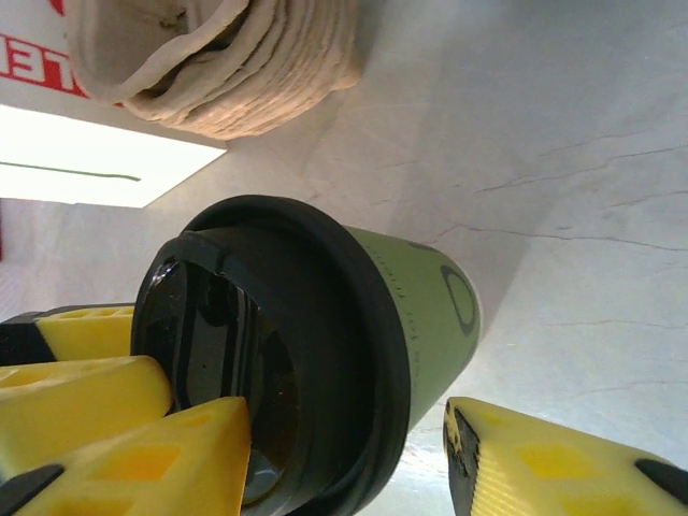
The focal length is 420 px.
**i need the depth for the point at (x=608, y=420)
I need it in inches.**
6.2

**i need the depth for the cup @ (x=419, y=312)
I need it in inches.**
4.3

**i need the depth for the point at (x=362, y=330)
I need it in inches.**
3.6

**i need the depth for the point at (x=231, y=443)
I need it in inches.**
3.2

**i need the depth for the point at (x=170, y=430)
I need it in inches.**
2.9

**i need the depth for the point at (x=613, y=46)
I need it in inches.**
6.0

